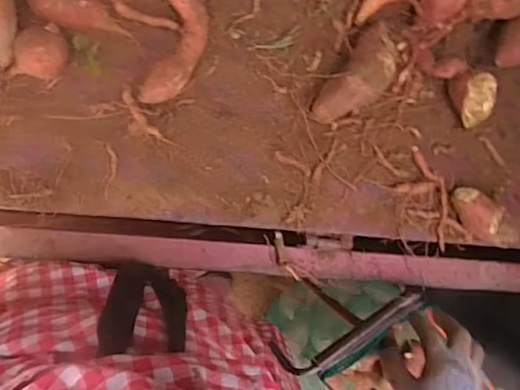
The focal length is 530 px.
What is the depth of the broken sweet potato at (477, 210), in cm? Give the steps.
Edge pixels: (477, 189), (477, 240)
Real size: about 6.2 cm
Size in the image = 240 - 189 = 51 px
Depth = focal length * real size / size in the image = 530 * 6.2 / 51 = 64.4 cm
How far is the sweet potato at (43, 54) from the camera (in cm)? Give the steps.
Edge pixels: (14, 54), (69, 54)
Real size: about 6.0 cm
Size in the image = 69 - 14 = 55 px
Depth = focal length * real size / size in the image = 530 * 6.0 / 55 = 57.8 cm
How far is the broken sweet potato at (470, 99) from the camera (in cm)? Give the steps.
Edge pixels: (473, 69), (473, 129)
Real size: about 7.0 cm
Size in the image = 129 - 69 = 60 px
Depth = focal length * real size / size in the image = 530 * 7.0 / 60 = 61.8 cm
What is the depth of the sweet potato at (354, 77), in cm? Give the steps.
Edge pixels: (388, 27), (319, 123)
Real size: about 13.6 cm
Size in the image = sqrt((388 - 319)^2 + (123 - 27)^2) = 118 px
Depth = focal length * real size / size in the image = 530 * 13.6 / 118 = 61.1 cm
